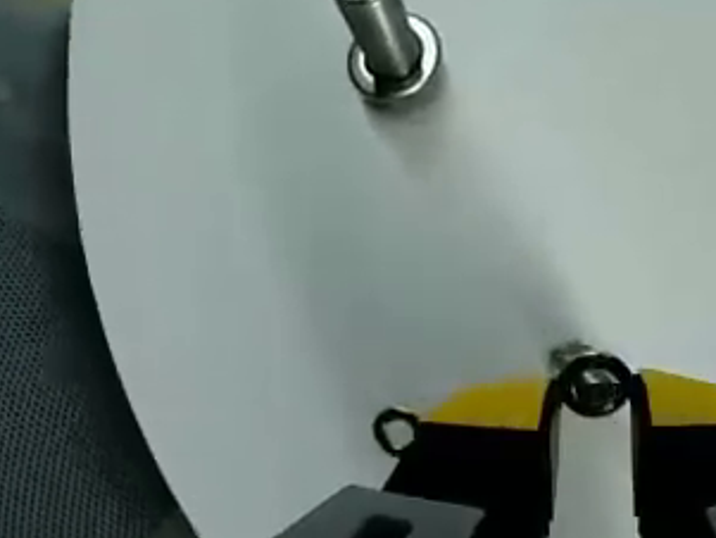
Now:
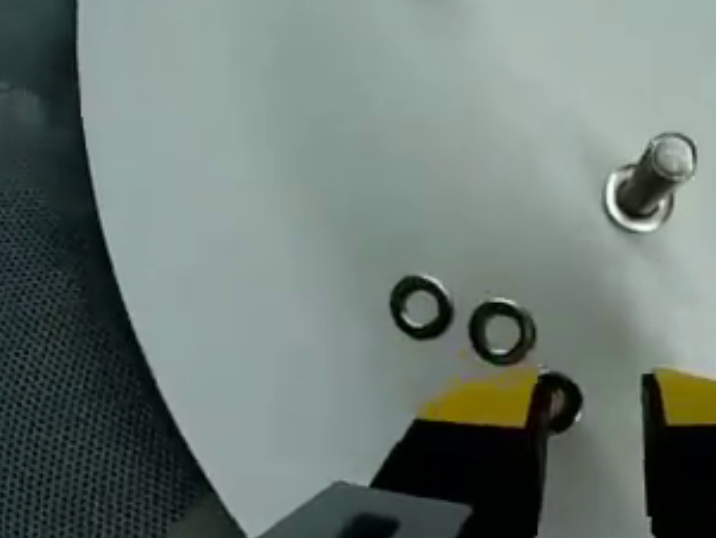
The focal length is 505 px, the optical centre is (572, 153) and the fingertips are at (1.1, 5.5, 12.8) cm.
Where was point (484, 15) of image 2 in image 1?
[476, 170]
